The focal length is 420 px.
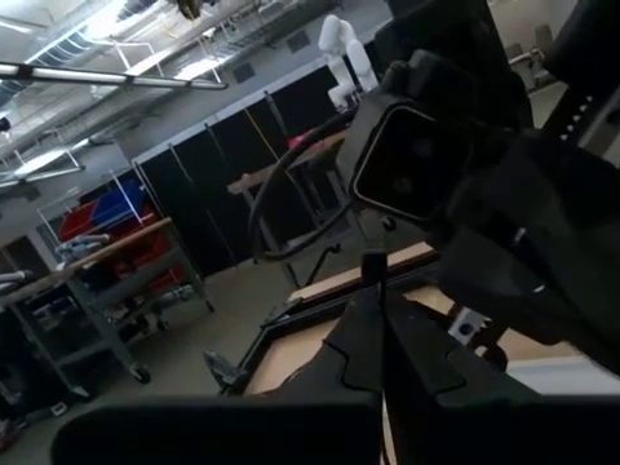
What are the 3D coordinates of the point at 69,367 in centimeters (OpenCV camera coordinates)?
(-189.6, 106.9, 345.8)

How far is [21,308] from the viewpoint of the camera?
3298mm

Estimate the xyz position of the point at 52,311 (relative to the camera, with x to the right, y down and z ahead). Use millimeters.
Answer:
(-1988, 617, 3406)

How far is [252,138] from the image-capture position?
455.6cm

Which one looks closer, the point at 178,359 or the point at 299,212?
the point at 178,359

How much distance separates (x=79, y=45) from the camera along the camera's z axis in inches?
147.58

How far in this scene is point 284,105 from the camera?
4.222m

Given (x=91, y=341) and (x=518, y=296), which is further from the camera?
(x=91, y=341)

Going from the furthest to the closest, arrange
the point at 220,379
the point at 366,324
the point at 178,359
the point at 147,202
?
the point at 147,202 → the point at 178,359 → the point at 220,379 → the point at 366,324

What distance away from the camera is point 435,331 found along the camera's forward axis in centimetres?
7.8

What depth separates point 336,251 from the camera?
377.4 centimetres

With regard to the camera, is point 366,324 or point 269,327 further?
point 269,327

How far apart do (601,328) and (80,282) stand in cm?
360.9

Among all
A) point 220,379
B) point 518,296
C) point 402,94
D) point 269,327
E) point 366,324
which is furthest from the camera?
point 269,327

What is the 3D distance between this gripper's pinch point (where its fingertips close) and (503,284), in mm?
55

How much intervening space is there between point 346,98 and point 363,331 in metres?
2.698

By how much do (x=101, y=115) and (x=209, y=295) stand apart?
2.354 m

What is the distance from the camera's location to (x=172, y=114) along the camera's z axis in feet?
16.422

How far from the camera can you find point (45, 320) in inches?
133.37

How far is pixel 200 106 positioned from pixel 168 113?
39.4cm

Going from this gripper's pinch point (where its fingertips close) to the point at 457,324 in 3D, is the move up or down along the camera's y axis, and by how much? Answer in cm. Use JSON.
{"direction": "down", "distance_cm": 2.4}

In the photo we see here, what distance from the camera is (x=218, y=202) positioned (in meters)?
4.826

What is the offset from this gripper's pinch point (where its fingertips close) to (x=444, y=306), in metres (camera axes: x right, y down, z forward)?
(0.138, 0.067, 0.369)

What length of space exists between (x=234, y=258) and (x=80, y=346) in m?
1.898

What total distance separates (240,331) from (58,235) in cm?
290.7

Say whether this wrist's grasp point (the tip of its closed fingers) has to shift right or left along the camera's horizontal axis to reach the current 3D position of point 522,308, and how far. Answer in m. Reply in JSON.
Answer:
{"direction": "right", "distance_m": 0.050}

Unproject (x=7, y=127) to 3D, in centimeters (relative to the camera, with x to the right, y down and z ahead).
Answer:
(-290.2, -101.3, 428.0)
